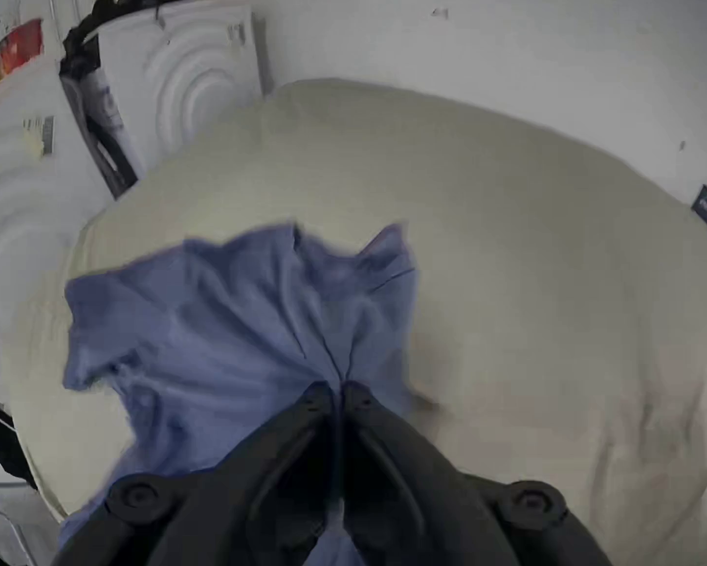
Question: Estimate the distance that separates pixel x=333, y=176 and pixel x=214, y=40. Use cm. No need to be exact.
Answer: approximately 65 cm

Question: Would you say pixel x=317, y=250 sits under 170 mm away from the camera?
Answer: no

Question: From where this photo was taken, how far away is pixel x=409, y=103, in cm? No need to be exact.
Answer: approximately 62 cm

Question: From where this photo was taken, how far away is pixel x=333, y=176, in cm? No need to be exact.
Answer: approximately 37 cm

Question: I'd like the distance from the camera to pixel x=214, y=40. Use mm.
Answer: approximately 510 mm

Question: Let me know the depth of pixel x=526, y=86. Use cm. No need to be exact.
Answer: approximately 61 cm

